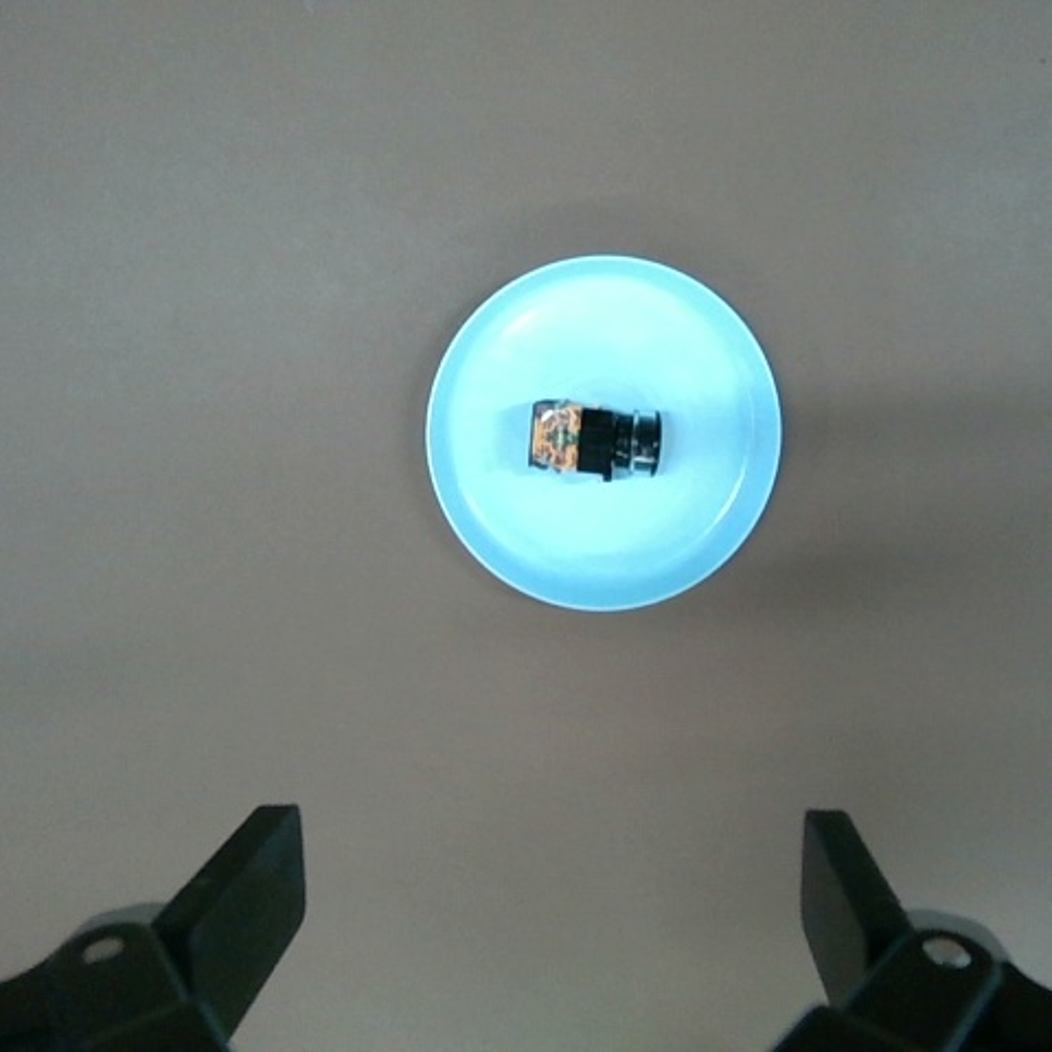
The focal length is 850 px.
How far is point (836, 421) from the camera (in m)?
0.47
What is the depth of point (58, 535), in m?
0.46
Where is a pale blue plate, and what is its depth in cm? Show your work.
Position in the image: (625, 334)
Edge pixels: (604, 257), (604, 610)
Size in pixels = 610 - 257 = 353 px
Real size ~ 18.6 cm
Distance = focal length * real size / size in pixels = 850 * 18.6 / 353 = 44.8 cm
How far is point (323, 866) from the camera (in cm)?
51.3
